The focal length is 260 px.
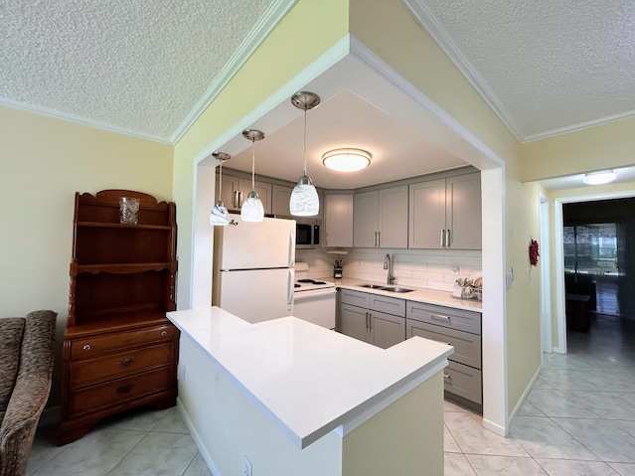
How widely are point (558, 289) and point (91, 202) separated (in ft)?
17.5

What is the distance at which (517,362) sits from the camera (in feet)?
7.46

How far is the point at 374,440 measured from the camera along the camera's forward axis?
91 cm

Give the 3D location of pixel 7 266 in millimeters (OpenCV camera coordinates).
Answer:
(-2255, 209, 1932)

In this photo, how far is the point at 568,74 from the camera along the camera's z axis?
4.88ft

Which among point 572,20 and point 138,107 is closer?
point 572,20

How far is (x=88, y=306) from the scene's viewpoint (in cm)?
223

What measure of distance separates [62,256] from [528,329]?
417 cm

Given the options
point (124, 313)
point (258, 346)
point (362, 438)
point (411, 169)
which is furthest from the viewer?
point (411, 169)

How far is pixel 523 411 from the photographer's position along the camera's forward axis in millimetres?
2286

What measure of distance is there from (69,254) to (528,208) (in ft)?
13.6

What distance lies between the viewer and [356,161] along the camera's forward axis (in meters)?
2.39

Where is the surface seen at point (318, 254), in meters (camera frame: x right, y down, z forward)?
(0.02, 0.27, 4.17)

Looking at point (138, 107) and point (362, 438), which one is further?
point (138, 107)

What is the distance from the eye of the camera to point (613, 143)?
192cm

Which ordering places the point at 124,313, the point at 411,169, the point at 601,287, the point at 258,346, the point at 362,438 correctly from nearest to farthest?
1. the point at 362,438
2. the point at 258,346
3. the point at 124,313
4. the point at 411,169
5. the point at 601,287

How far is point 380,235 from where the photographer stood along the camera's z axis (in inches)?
140

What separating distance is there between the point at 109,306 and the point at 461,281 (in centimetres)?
341

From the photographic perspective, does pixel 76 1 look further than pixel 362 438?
Yes

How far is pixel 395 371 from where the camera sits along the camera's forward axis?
1.02m

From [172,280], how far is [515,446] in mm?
2962

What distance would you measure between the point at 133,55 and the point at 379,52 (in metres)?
1.32

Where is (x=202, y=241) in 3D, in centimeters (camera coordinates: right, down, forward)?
(-91, 3, 208)
